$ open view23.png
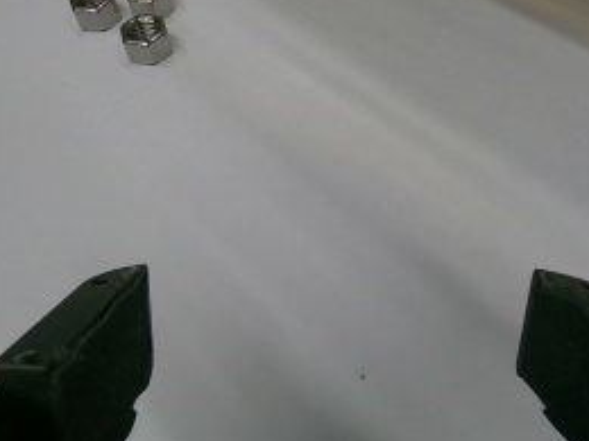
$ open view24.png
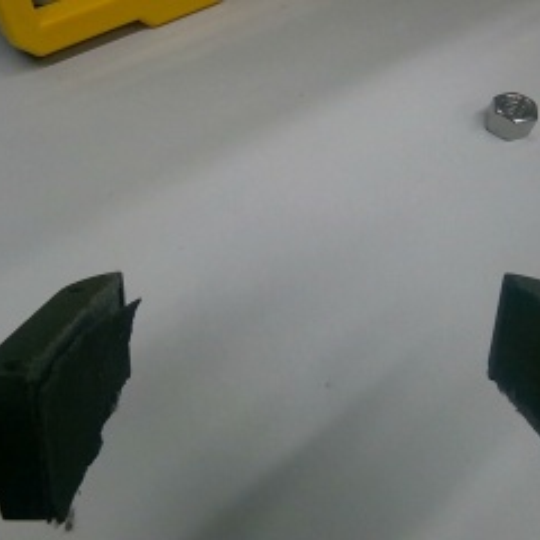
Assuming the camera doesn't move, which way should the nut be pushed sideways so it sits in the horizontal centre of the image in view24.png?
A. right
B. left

B

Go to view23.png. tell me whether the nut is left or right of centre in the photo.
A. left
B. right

A

